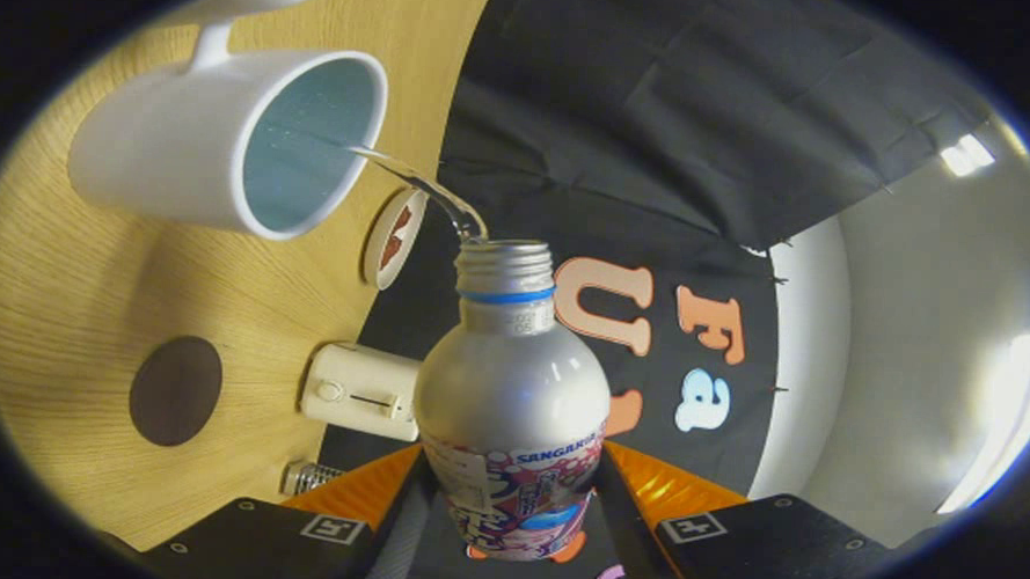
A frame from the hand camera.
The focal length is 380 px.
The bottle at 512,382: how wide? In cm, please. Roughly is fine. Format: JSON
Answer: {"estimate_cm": 6}
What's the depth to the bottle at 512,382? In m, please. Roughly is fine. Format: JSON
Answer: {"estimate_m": 0.10}
